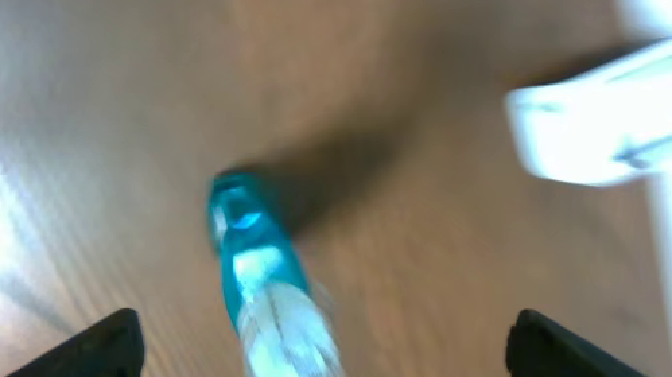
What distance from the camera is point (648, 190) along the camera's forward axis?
0.47 metres

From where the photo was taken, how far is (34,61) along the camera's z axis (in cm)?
25.9

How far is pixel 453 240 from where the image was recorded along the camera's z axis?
15.64 inches

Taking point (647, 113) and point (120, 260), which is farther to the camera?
point (647, 113)

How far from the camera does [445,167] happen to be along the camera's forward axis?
1.238 feet

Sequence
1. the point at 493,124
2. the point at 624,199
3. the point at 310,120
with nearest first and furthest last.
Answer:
the point at 310,120, the point at 493,124, the point at 624,199

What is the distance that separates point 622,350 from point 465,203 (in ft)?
1.02

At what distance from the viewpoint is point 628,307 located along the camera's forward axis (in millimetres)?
506

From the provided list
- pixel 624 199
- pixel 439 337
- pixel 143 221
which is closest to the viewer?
pixel 143 221

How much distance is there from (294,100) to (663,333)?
0.54 meters

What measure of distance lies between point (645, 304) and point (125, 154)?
0.57 metres

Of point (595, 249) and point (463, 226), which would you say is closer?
point (463, 226)

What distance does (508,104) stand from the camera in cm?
38.6

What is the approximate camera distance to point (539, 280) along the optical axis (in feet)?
1.47

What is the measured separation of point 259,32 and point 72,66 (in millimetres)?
121

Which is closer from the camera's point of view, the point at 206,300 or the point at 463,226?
the point at 206,300

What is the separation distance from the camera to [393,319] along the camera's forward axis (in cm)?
39.4

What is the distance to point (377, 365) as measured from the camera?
40.0 cm

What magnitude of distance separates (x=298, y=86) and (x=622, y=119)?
25.7 centimetres

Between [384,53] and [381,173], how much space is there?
0.309 ft

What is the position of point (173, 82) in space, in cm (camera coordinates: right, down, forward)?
(-10.9, -7.1, 28.8)

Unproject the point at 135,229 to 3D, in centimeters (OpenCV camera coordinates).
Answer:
(-14.0, 2.9, 30.1)

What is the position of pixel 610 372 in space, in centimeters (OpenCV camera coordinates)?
(4.2, 2.8, 6.8)
